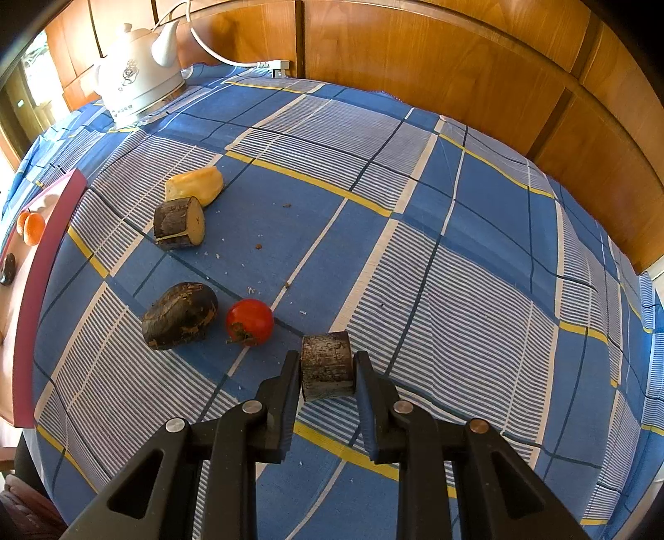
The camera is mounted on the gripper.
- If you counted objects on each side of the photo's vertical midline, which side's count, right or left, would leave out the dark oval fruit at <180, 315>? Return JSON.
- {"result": "right"}
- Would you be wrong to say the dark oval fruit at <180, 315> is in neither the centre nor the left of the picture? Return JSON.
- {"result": "yes"}
